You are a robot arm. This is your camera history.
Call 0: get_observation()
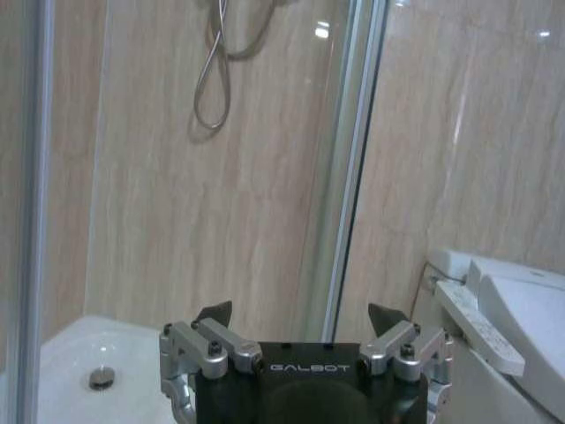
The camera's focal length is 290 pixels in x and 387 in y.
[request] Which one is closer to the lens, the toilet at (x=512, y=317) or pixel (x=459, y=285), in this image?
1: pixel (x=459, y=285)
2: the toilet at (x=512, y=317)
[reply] 2
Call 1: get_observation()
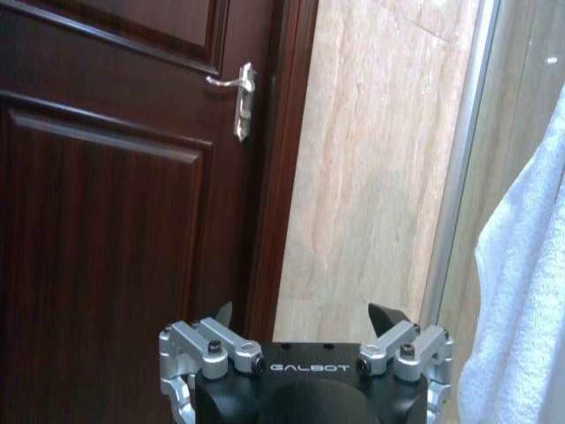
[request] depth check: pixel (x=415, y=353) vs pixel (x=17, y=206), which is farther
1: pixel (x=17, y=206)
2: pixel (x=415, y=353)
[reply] 1
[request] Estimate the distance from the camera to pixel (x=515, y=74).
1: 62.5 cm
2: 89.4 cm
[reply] 2
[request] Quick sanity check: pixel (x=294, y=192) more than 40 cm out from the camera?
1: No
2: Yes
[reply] 2
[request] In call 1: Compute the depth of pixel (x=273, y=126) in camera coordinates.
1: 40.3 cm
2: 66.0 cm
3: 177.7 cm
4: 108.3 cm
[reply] 2
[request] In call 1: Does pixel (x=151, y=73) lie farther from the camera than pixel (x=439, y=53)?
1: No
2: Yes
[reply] 1
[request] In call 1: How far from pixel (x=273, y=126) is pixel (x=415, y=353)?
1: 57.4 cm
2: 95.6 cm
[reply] 1
